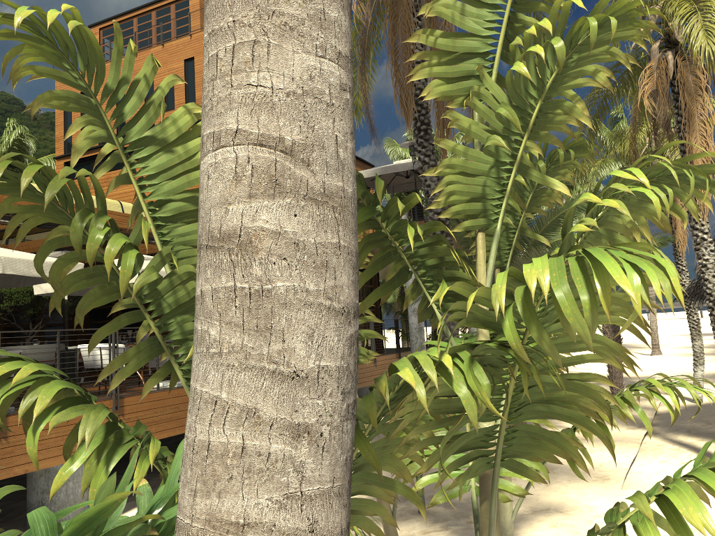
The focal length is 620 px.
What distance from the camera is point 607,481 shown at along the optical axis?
9.55m

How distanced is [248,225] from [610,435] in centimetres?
423

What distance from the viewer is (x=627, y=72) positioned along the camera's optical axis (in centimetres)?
1221

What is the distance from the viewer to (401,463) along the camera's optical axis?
3.02 m

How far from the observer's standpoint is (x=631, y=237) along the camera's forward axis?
12.2 ft

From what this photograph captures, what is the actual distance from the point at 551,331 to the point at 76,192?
2011 millimetres

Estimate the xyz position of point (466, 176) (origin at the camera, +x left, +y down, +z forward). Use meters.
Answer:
(-0.57, -0.42, 3.26)

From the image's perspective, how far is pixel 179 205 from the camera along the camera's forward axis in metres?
2.89

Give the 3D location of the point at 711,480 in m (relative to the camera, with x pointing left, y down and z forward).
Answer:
(-1.34, 0.85, 2.34)

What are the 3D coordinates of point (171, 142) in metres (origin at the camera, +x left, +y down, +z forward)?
(0.86, -0.52, 2.86)

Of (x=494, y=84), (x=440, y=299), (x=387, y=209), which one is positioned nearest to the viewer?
(x=440, y=299)

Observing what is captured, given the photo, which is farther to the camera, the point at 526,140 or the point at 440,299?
the point at 526,140

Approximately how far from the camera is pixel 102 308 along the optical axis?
19.2 m

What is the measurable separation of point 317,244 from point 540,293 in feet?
4.00

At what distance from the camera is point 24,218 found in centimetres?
275

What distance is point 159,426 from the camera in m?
9.41

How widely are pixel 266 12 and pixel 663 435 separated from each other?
47.4 ft

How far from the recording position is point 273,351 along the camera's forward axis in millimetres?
1340

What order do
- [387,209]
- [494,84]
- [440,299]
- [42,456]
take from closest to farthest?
[440,299] → [387,209] → [494,84] → [42,456]

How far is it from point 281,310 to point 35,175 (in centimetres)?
166

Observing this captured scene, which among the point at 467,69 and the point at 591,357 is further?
the point at 467,69

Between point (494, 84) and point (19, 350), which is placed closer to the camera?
point (494, 84)

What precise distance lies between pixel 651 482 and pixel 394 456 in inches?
337
